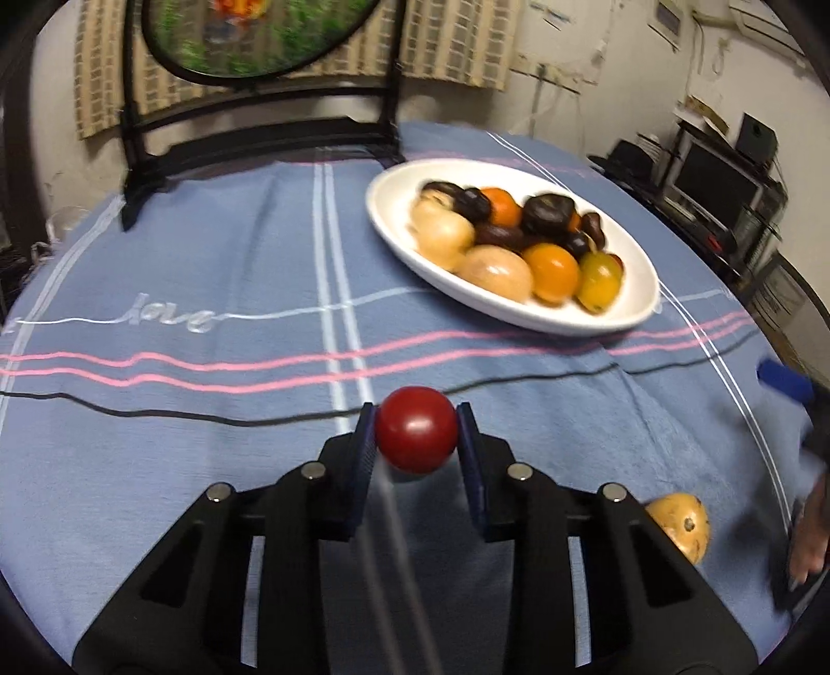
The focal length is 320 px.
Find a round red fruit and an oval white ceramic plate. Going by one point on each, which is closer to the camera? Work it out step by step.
Round red fruit: at (417, 430), depth ≈ 10.3 cm
Oval white ceramic plate: at (511, 307), depth ≈ 15.7 cm
Compare the depths: 10.3 < 15.7
Closer to the camera: round red fruit
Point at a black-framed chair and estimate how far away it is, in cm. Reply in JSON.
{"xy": [259, 140], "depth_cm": 30.9}
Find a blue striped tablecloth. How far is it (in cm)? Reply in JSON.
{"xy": [207, 416], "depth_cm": 12.6}
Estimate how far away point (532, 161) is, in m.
0.427
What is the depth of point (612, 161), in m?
0.943
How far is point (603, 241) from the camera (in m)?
0.249
